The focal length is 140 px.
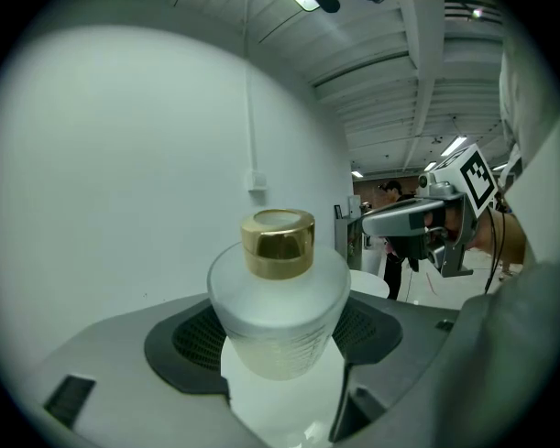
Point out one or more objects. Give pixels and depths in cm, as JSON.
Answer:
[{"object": "person", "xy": [394, 275], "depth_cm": 143.5}, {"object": "gold cap", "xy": [277, 244], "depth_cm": 5.0}]

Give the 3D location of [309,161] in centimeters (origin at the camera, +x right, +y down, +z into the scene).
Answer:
(22.9, -48.8, 101.7)

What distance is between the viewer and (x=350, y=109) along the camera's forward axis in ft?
5.15

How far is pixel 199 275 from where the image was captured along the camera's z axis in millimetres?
449

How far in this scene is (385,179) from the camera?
15.964 feet

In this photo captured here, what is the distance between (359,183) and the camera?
5422 millimetres

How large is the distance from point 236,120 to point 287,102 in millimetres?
553

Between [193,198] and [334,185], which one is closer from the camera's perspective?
[193,198]

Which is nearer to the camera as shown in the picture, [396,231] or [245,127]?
[396,231]

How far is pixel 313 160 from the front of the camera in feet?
3.51

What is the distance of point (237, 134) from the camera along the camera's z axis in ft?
1.81

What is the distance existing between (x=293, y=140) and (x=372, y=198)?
5.87 m

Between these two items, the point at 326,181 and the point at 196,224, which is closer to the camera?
the point at 196,224

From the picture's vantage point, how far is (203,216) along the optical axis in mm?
465

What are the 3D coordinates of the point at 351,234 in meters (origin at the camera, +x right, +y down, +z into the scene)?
(0.832, 0.126, 1.503)

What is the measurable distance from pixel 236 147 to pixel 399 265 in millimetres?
2108

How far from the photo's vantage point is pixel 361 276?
742 millimetres

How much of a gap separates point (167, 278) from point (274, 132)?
2.873ft
